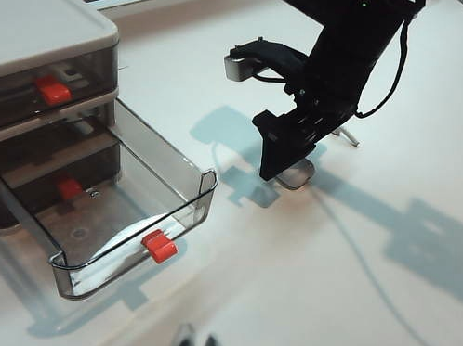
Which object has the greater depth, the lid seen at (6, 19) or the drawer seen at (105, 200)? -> I'd go with the drawer.
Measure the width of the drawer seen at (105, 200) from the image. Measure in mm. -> Maybe 121 millimetres.
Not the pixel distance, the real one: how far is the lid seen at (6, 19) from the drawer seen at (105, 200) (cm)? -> roughly 17.2 centimetres
